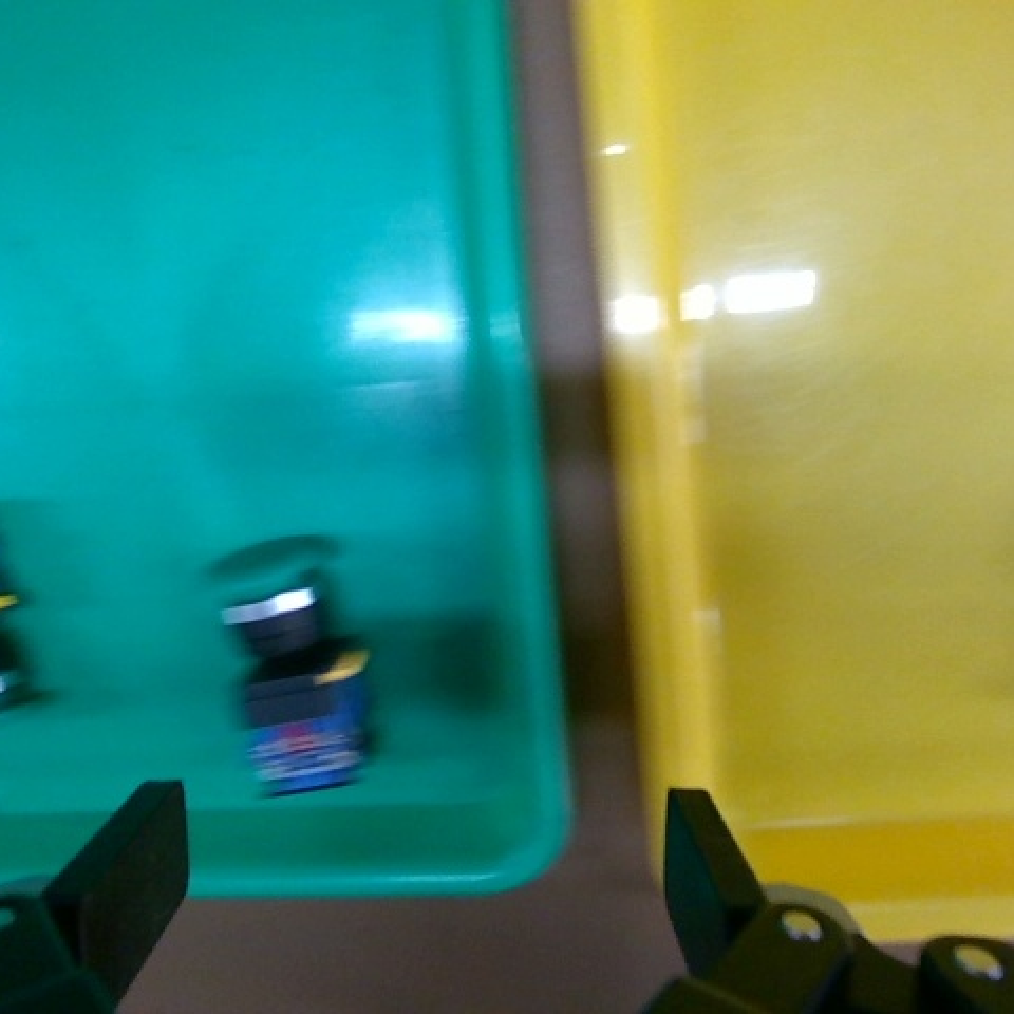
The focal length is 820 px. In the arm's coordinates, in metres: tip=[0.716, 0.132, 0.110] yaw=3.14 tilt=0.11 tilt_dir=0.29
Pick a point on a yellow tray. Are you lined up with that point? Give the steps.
Yellow tray: pixel (877, 212)
Spot straight below the gripper: (486, 638)
Gap right in the image ≈ 0.119 m
Gap up in the image ≈ 0.133 m
Image right, in the arm's axes = (cos(yaw), sin(yaw)) = (cos(3.14), sin(3.14)) = (-1.000, 0.002)
Image up, in the arm's axes = (-sin(yaw), cos(yaw)) = (-0.002, -1.000)
Move = gap right · image right + gap up · image up = 0.119 · (-1.000, 0.002) + 0.133 · (-0.002, -1.000) = (-0.119, -0.133) m
New position = tip + move = (0.716, 0.132) + (-0.119, -0.133) = (0.597, -0.001) m
Length of the move = √((-0.119)² + (-0.133)²) = 0.178 m
Lined up (within 0.02 m)? 0.178 ≥ 0.02, so no
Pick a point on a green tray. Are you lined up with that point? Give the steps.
Green tray: pixel (165, 279)
Spot straight below the gripper: (486, 638)
Gap right in the image ≈ -0.103 m
Gap up in the image ≈ 0.121 m
Image right, in the arm's axes = (cos(yaw), sin(yaw)) = (cos(3.14), sin(3.14)) = (-1.000, 0.002)
Image up, in the arm's axes = (-sin(yaw), cos(yaw)) = (-0.002, -1.000)
Move = gap right · image right + gap up · image up = -0.103 · (-1.000, 0.002) + 0.121 · (-0.002, -1.000) = (0.103, -0.121) m
New position = tip + move = (0.716, 0.132) + (0.103, -0.121) = (0.819, 0.011) m
Length of the move = √(0.103² + (-0.121)²) = 0.159 m
Lined up (within 0.02 m)? 0.159 ≥ 0.02, so no
